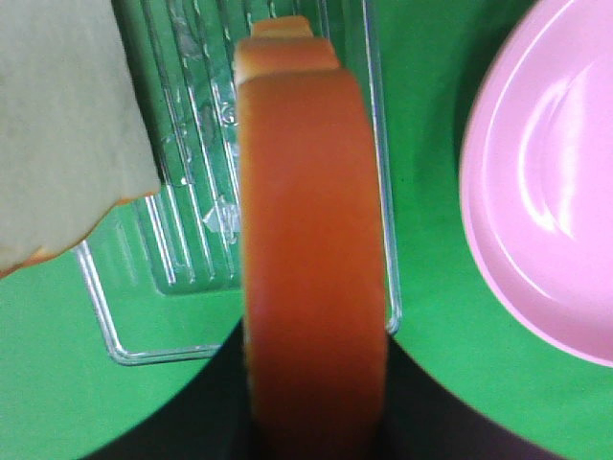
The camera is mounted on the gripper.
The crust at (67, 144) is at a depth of 16.5cm.
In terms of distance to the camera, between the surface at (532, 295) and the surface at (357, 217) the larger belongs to the surface at (532, 295).
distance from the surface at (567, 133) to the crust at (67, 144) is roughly 20.4cm
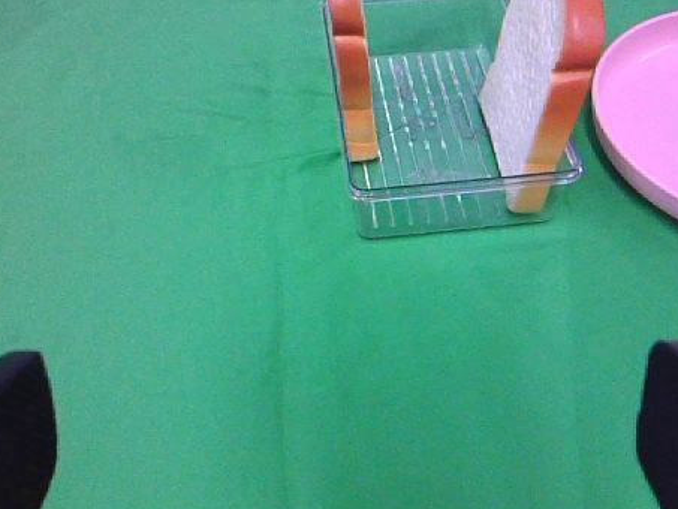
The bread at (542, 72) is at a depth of 38.5cm.
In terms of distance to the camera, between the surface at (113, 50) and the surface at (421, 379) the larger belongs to the surface at (113, 50).
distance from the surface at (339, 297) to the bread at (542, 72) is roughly 16.6cm
